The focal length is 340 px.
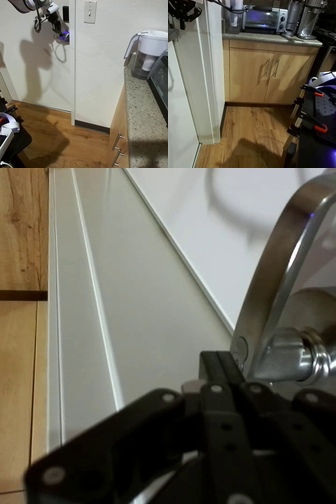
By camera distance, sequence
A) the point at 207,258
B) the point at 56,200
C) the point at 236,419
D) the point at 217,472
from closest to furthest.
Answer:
the point at 217,472 → the point at 236,419 → the point at 207,258 → the point at 56,200

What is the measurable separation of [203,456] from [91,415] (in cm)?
16.1

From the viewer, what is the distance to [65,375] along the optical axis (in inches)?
10.39

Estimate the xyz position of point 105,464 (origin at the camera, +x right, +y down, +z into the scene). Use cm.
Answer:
(-1.7, 3.4, 8.9)

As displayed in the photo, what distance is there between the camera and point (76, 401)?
0.800 feet

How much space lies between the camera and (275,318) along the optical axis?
0.583 feet

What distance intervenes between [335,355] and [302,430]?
116mm

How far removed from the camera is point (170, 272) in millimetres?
419

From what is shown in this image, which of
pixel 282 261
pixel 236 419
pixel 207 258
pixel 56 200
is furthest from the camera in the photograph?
pixel 56 200

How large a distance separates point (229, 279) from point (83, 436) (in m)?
0.271

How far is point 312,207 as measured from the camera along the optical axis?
0.153m

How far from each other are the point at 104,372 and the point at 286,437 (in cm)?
19.5

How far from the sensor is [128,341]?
11.74 inches

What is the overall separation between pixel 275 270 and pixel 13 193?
1020mm

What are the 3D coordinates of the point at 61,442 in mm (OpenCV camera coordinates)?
(-70, 70, 221)

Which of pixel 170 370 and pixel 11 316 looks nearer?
pixel 170 370

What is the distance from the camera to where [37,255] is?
1.109 meters

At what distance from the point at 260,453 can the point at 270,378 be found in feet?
0.365

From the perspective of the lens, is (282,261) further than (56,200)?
No

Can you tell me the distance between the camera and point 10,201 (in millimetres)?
986

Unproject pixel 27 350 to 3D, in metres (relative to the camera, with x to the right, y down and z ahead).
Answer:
(-0.379, 0.038, 0.906)

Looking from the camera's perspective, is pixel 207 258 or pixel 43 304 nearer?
pixel 207 258

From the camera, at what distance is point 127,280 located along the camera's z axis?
383 millimetres
